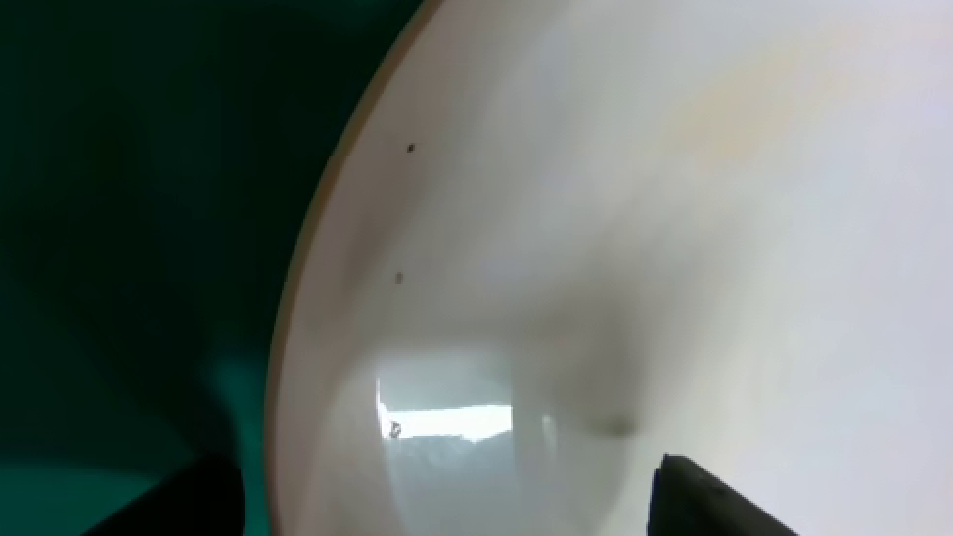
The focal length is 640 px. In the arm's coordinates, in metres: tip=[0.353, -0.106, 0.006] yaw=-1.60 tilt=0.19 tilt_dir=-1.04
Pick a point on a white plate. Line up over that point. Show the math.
White plate: at (699, 251)
Where the gripper would land: (436, 464)
Gap right in the image: about 0.043 m
Gap up in the image: about 0.031 m
Image right, in the arm's axes = (cos(yaw), sin(yaw)) = (cos(-1.60), sin(-1.60)) = (-0.029, -1.000)
Image up, in the arm's axes = (-sin(yaw), cos(yaw)) = (1.000, -0.029)
Move = gap right * image right + gap up * image up = 0.043 * (-0.029, -1.000) + 0.031 * (1.000, -0.029) = (0.030, -0.044) m
Goal = tip + move = (0.353, -0.106) + (0.030, -0.044) = (0.383, -0.150) m
Length of the move = sqrt(0.030^2 + (-0.044)^2) = 0.053 m
Lined up before the move (within 0.02 m)? 0.053 >= 0.02, so no
